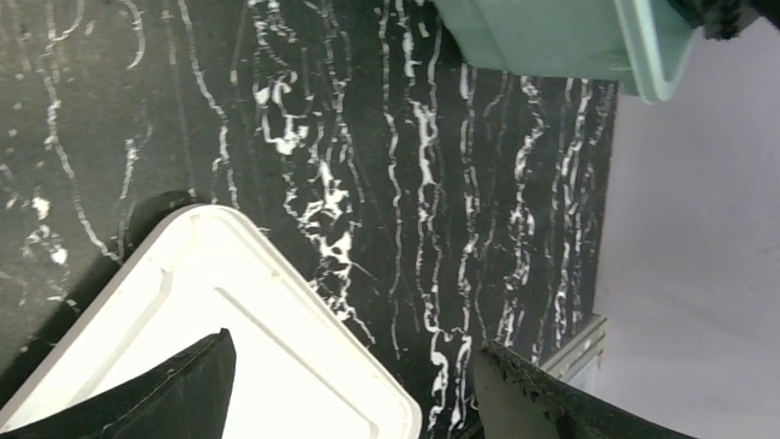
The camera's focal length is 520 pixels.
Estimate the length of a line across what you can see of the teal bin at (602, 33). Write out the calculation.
Physical span ≈ 14.9 cm
Edges: (458, 43), (691, 43)
Span in pixels = 691 - 458 = 233 px
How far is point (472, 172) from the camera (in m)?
0.448
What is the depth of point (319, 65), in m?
0.303
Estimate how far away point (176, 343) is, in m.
0.271
